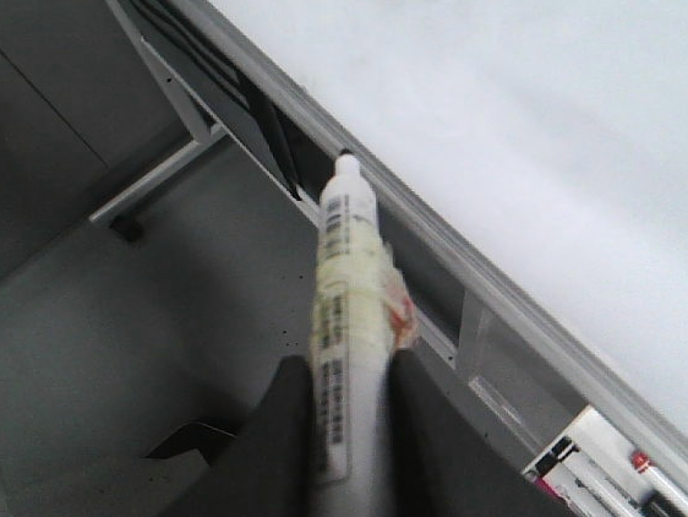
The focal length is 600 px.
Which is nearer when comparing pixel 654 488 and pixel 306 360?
pixel 306 360

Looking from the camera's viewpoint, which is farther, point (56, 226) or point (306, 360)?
point (56, 226)

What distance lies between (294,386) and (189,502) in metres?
0.03

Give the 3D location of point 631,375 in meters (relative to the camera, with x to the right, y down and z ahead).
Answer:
(0.122, 0.049, 0.257)

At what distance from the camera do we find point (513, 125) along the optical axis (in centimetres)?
25.2

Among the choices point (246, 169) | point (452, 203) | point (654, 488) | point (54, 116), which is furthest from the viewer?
point (246, 169)

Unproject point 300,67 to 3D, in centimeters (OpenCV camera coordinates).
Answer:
(-2.5, -10.8, 33.8)

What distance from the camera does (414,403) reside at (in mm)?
93

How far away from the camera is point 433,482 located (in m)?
0.07

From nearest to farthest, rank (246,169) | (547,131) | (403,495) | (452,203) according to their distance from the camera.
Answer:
(403,495), (547,131), (452,203), (246,169)

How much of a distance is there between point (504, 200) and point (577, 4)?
0.09m

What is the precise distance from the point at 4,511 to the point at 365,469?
1.995 ft

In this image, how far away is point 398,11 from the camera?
10.82 inches

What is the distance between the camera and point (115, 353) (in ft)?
4.03

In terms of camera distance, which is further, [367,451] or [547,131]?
[547,131]

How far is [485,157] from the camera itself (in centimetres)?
26.9

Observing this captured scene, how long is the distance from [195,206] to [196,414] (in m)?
0.45

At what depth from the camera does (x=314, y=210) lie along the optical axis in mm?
757

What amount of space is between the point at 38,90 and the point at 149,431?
0.64 m

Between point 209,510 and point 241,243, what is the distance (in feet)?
4.01

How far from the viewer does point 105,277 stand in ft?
4.24

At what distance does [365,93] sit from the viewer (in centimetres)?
30.9

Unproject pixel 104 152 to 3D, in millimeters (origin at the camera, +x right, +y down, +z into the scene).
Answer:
(-475, -211, 1197)
